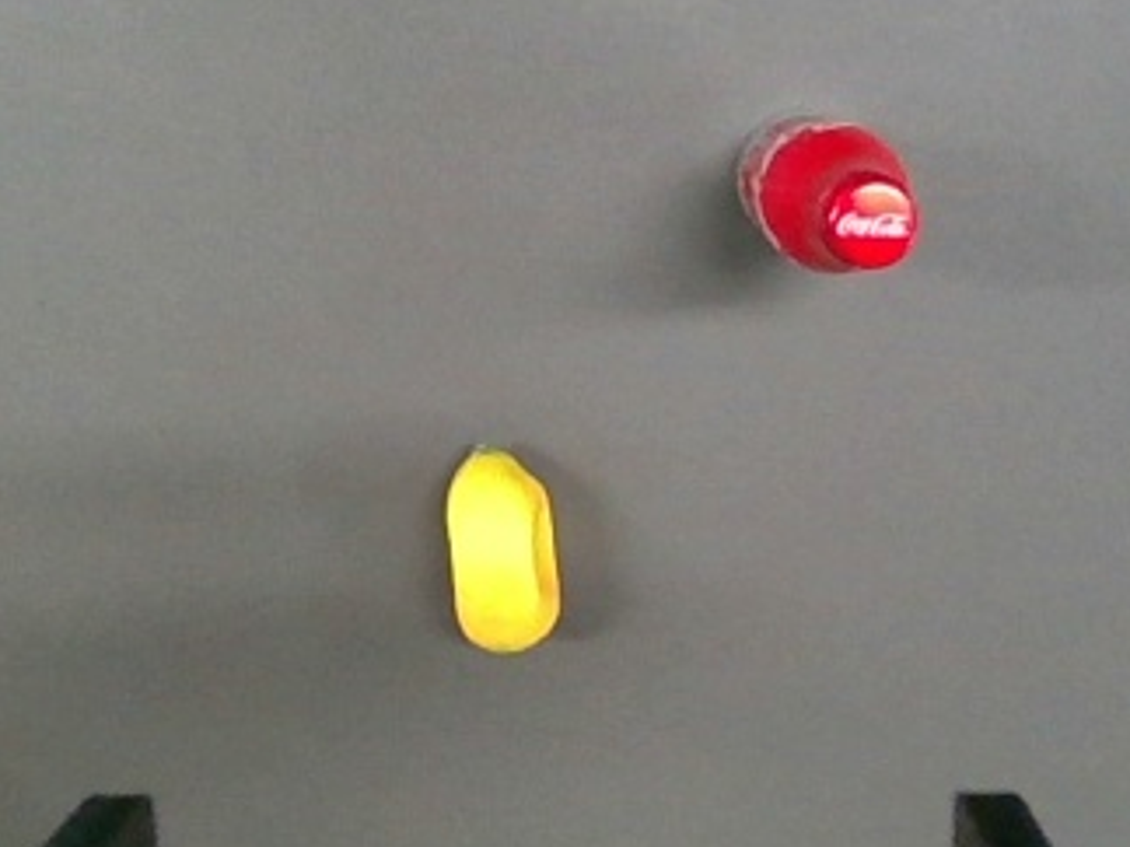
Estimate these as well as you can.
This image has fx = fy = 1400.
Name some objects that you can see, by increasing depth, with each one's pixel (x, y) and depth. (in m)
1. red coca-cola bottle: [834, 197]; 0.455 m
2. yellow toy: [505, 568]; 0.555 m

